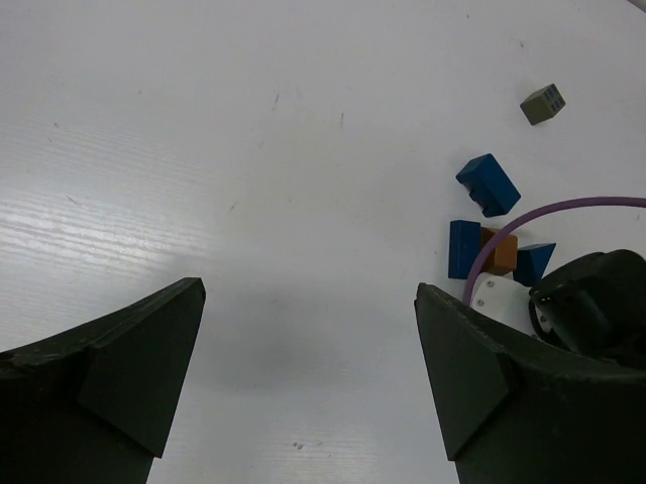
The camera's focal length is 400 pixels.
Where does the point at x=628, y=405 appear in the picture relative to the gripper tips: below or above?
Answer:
below
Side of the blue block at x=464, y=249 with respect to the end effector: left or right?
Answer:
right
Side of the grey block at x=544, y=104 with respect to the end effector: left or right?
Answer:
right
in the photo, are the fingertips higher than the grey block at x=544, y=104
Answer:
no
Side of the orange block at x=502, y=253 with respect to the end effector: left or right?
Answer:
right
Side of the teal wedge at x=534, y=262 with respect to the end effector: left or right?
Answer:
right
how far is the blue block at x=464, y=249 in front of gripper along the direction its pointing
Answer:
around 16.9cm
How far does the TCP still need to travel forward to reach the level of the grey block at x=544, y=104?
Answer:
around 31.7cm
